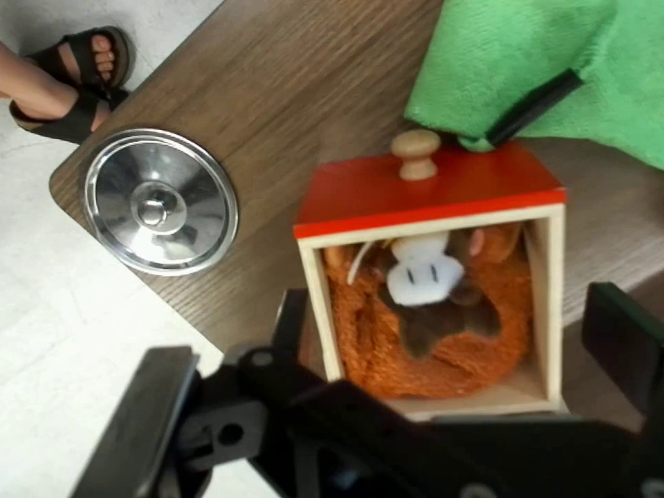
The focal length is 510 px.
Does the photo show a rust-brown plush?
Yes
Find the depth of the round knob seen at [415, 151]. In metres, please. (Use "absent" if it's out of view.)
Its depth is about 0.235m.
